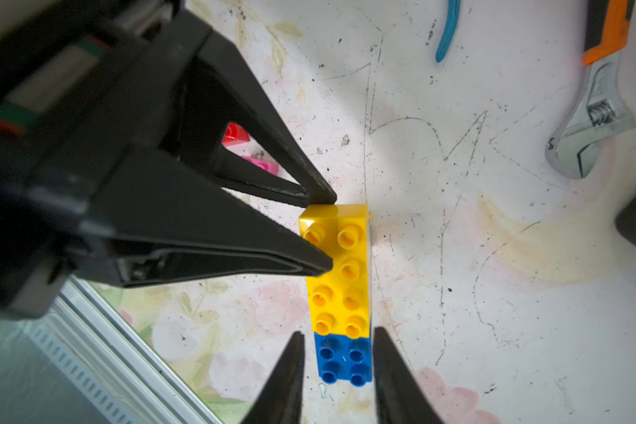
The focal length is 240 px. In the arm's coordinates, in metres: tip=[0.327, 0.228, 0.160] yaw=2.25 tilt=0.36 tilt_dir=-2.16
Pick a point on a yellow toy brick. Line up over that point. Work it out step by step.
Yellow toy brick: pixel (333, 225)
Where the gripper would land: (343, 307)
Gap right in the picture: about -0.004 m
Gap up in the picture: about 0.041 m
Picture right, in the arm's axes = (cos(yaw), sin(yaw)) = (cos(2.25), sin(2.25)) = (-0.628, 0.778)
Picture up, in the arm's axes = (-sin(yaw), cos(yaw)) = (-0.778, -0.628)
Move = gap right * picture right + gap up * picture up = -0.004 * (-0.628, 0.778) + 0.041 * (-0.778, -0.628) = (-0.029, -0.029) m
Goal = tip + move = (0.327, 0.228) + (-0.029, -0.029) = (0.298, 0.199) m
Distance to move = sqrt((-0.029)^2 + (-0.029)^2) = 0.041 m
Lined up to begin with (within 0.02 m)? 0.041 >= 0.02, so no
